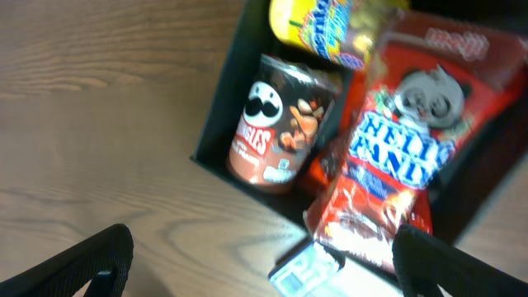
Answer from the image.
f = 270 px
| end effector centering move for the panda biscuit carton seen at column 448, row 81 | 9.5 cm to the right, 4.6 cm up |
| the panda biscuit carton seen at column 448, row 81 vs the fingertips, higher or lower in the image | higher |
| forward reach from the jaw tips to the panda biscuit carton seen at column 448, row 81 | 6.6 cm |
